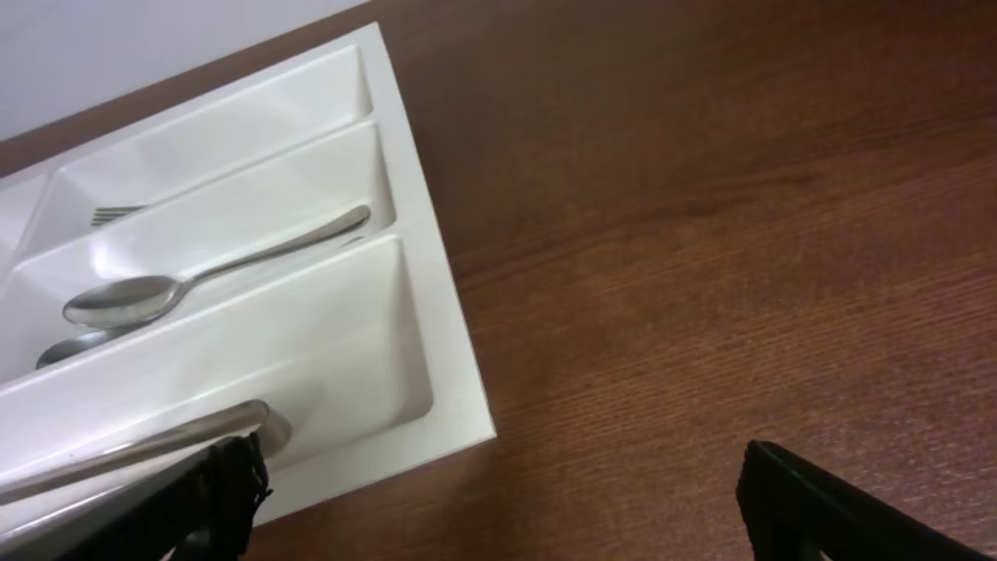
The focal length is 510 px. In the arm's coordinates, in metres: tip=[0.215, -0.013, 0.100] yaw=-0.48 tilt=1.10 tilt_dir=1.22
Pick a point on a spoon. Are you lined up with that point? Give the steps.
Spoon: pixel (133, 301)
Spot straight below the gripper: (571, 560)
Offset right in the picture ≈ -0.255 m
Offset up in the picture ≈ 0.146 m
Picture right, in the arm's axes = (cos(yaw), sin(yaw)) = (cos(-0.48), sin(-0.48)) = (0.887, -0.462)
Picture up, in the arm's axes = (-sin(yaw), cos(yaw)) = (0.462, 0.887)
Move = offset right × picture right + offset up × picture up = -0.255 × (0.887, -0.462) + 0.146 × (0.462, 0.887) = (-0.159, 0.247) m
Target = tip + move = (0.215, -0.013) + (-0.159, 0.247) = (0.056, 0.234) m
Length of the move = √((-0.159)² + 0.247²) = 0.294 m
Lined up (within 0.02 m)? 0.294 ≥ 0.02, so no
